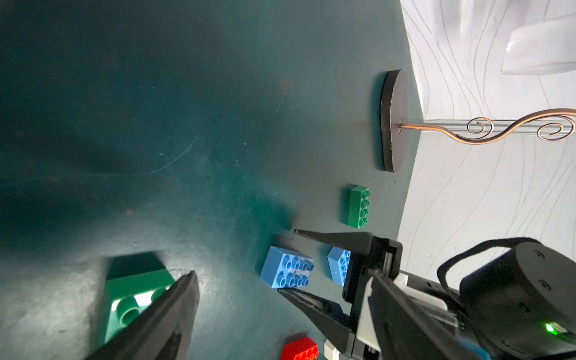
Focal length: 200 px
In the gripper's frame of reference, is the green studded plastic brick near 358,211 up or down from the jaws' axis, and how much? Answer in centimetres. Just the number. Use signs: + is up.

-11.0

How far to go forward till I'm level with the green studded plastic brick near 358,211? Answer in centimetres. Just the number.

20.7

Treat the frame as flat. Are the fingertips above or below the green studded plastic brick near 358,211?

below

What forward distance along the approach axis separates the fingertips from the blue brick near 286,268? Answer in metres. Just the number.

0.079

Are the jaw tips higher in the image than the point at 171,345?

yes

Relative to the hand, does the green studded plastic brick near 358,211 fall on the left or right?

right

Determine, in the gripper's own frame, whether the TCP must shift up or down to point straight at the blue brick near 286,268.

down

